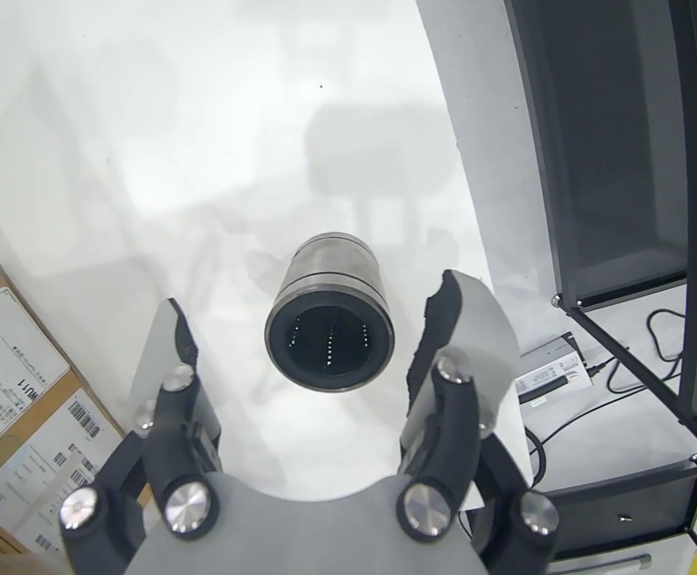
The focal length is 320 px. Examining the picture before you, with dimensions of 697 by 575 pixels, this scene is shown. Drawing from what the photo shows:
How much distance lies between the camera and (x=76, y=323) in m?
0.202

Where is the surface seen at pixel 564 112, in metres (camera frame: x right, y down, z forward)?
(0.432, -0.351, 0.646)

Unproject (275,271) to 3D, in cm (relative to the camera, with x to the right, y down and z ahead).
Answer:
(-4.5, -1.0, 18.5)

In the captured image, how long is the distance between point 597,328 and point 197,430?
2.726 feet

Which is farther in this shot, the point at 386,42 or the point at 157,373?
the point at 386,42

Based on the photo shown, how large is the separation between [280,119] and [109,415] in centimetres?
26.7

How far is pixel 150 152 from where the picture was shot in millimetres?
155

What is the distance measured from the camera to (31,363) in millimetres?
190

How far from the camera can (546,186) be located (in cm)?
71.2

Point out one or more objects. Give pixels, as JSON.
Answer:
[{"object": "cylinder", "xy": [329, 327]}]

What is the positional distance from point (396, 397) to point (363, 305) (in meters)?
0.142

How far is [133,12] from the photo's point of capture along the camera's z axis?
12.9 centimetres

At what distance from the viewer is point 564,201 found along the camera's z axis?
710mm

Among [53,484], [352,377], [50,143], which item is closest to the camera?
[352,377]

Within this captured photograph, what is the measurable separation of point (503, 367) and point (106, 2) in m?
0.218

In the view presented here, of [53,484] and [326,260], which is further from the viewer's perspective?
[53,484]

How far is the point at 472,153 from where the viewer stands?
72.0cm

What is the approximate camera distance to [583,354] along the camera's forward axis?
2.914 ft
